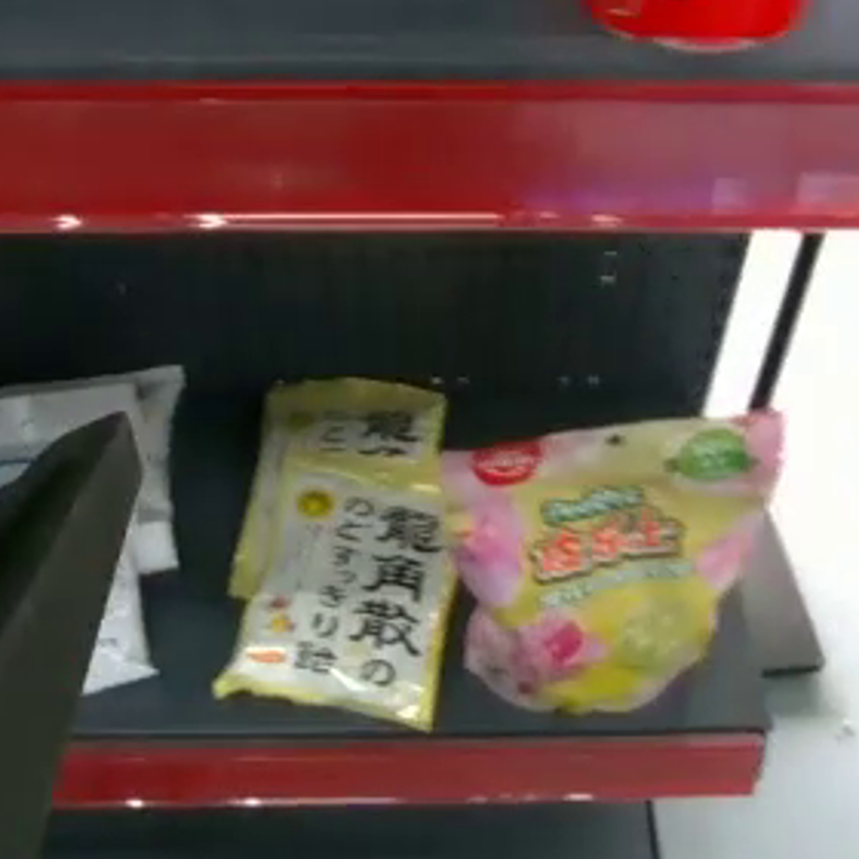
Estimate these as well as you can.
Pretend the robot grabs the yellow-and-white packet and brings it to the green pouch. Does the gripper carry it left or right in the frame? right
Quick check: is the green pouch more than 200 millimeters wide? no
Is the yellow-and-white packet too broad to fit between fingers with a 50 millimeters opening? yes
